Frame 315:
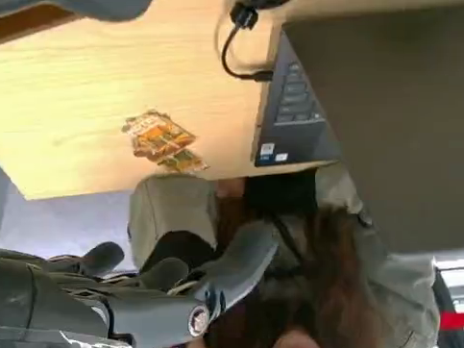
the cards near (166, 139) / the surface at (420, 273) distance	0.392 metres
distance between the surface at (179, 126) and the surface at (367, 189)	0.307 metres
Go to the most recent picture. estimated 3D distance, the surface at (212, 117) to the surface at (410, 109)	0.257 metres
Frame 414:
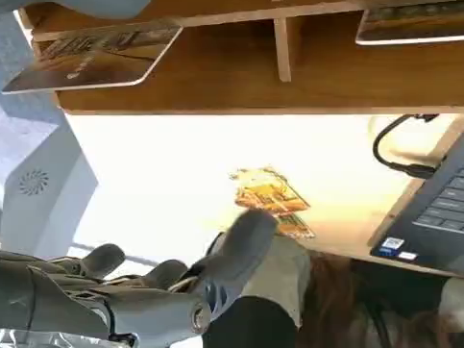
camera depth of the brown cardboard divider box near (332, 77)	0.148 metres
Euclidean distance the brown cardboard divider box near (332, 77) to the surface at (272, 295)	0.407 metres
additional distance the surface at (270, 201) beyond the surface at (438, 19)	0.397 metres
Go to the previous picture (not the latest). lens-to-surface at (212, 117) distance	0.526 metres
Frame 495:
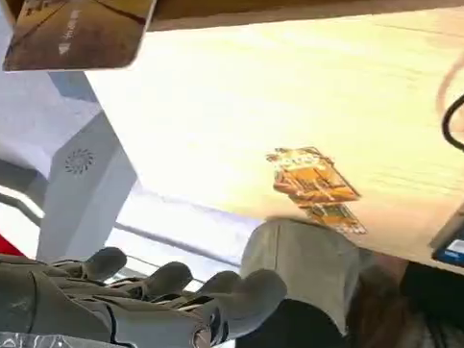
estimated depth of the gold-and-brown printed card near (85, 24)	0.119 metres
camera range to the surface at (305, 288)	0.461 metres
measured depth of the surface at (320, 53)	0.293 metres
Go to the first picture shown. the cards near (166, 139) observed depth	0.548 metres
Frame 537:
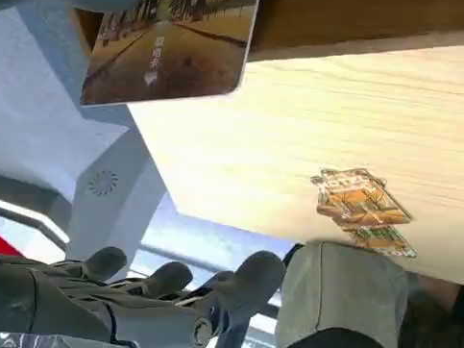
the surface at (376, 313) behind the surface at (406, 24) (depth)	0.361 metres
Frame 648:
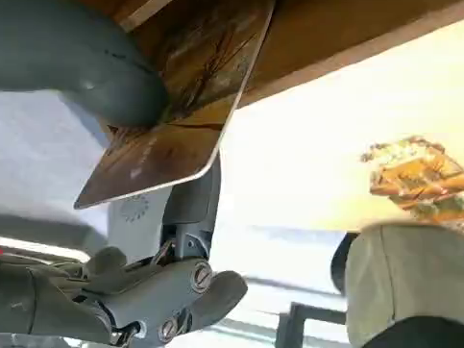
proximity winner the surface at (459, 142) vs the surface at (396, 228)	The surface at (459, 142)
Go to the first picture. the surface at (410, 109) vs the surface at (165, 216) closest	The surface at (410, 109)
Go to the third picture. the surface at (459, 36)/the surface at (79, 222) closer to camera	The surface at (459, 36)
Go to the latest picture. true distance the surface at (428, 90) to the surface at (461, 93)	0.020 metres
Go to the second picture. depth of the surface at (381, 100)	0.138 metres
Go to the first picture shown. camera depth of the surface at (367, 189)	0.268 metres
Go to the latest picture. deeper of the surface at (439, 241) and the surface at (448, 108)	The surface at (439, 241)
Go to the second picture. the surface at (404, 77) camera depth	0.142 metres
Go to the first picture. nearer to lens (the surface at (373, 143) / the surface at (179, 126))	The surface at (373, 143)
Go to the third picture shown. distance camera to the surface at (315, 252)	0.496 metres
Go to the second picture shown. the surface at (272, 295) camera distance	0.514 metres
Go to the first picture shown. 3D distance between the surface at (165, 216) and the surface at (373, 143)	0.342 metres
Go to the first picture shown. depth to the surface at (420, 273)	0.616 metres
